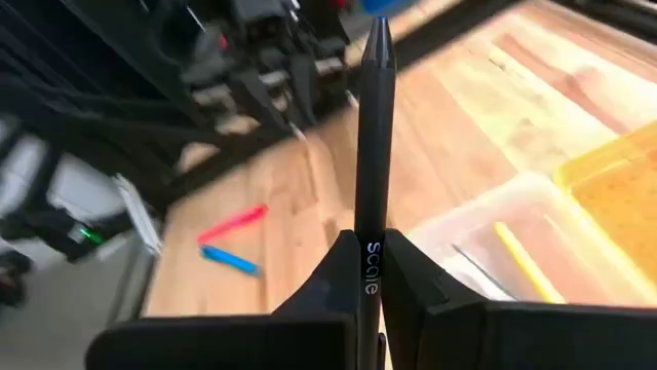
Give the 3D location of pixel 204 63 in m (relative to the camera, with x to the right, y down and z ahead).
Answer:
(-0.134, -0.126, 0.344)

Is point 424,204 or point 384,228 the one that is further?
point 424,204

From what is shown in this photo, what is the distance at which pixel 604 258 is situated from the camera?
0.801 ft

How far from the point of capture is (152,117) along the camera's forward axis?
0.568m

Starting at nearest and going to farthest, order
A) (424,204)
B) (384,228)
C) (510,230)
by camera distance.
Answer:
(384,228) < (510,230) < (424,204)

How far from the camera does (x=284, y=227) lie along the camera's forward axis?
45.5cm

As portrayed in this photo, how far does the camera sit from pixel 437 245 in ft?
1.035

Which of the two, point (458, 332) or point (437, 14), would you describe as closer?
point (458, 332)

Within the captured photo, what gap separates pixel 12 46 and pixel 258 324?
9.884ft

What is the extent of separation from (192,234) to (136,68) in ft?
7.834

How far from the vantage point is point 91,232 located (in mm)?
720

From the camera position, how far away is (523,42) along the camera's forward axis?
1.466 feet

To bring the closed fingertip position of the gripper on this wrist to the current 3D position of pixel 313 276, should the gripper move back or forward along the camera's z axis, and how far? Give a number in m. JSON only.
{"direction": "back", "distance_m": 0.038}

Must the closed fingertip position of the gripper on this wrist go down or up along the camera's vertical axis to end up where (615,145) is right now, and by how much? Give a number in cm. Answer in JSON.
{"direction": "up", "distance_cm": 5.2}

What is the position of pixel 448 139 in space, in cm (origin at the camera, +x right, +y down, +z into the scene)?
(14.1, -5.6, 40.8)

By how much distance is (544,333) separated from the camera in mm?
34

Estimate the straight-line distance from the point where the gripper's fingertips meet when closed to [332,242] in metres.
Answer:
0.294

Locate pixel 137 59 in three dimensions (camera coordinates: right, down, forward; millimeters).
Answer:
(-1455, -926, 2434)

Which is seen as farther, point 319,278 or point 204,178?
point 204,178

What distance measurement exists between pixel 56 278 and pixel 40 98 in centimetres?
324.2

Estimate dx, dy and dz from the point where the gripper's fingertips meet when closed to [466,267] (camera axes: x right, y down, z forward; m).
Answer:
(0.109, 0.056, 0.189)

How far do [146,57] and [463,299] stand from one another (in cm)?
305.1

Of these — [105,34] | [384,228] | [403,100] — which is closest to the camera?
[384,228]

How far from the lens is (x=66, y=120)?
0.503 metres

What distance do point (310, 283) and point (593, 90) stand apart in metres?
0.413

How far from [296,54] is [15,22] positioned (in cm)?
269.3

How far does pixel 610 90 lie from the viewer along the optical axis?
13.33 inches
